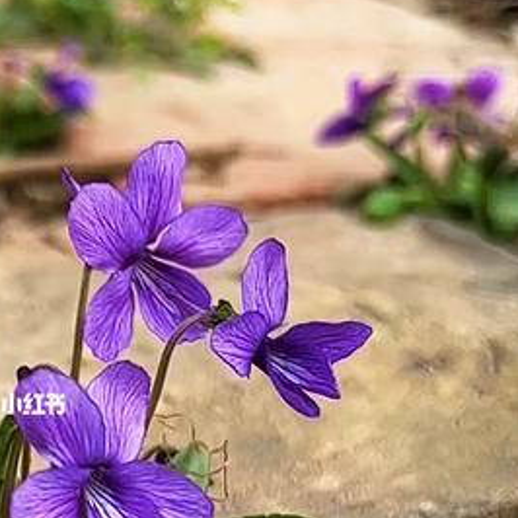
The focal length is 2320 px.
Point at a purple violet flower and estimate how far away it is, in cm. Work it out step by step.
Pixel: (148, 250)
Opposite edges: (113, 359), (176, 141)
Apparent size = √((176 − 113)² + (359 − 141)²) = 227 px
Physical size ≈ 2.3 cm
Depth = focal length × physical size ÷ apparent size = 2320 × 2.3 ÷ 227 = 23.5 cm
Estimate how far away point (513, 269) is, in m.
0.371
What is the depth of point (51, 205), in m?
0.423
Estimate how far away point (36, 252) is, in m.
0.386
